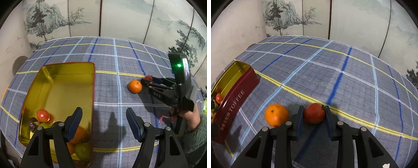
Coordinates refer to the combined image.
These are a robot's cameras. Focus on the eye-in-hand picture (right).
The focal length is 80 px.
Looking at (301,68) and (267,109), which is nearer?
(267,109)

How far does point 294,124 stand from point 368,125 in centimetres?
12.5

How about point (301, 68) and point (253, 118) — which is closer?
point (253, 118)

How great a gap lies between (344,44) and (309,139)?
397mm

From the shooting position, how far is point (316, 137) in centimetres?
10.0

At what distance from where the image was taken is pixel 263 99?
0.461ft

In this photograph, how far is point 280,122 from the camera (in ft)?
0.303

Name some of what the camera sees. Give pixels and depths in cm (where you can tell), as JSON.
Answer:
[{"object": "orange", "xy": [276, 115], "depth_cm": 9.4}, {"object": "plaid cloth", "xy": [340, 67], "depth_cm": 20.3}, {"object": "red fruit", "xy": [314, 113], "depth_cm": 9.8}, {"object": "tin", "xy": [235, 98]}]

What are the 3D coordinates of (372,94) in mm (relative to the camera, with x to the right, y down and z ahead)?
(135, 14, 148)

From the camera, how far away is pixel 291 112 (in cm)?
12.5

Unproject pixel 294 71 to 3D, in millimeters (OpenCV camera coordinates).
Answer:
(-47, -40, 190)

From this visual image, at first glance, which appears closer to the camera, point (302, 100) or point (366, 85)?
point (302, 100)

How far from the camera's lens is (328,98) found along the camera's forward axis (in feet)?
0.469

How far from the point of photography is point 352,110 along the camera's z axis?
126mm

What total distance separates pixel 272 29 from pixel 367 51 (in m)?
1.568

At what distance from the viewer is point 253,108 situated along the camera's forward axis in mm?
125

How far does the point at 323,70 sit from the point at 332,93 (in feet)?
0.228

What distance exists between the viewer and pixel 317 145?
92 millimetres
